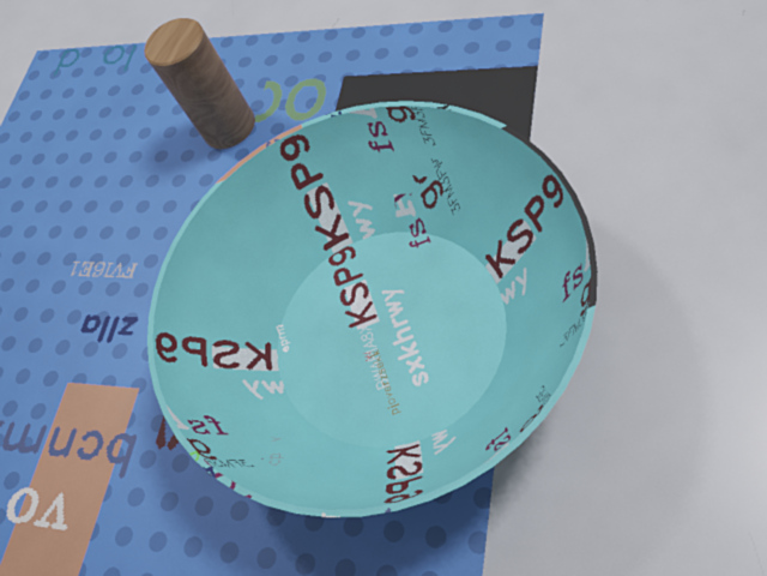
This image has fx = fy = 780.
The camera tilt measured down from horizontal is 58 deg.
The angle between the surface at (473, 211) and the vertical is 41 deg.
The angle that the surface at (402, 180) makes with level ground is 50 deg.
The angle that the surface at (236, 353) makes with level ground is 49 deg.
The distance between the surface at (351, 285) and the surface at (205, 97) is 0.122 meters.
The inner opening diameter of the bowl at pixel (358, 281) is 0.168 meters.
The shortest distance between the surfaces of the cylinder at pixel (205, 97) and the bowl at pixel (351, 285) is 0.062 meters.
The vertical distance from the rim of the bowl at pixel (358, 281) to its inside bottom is 0.045 meters.
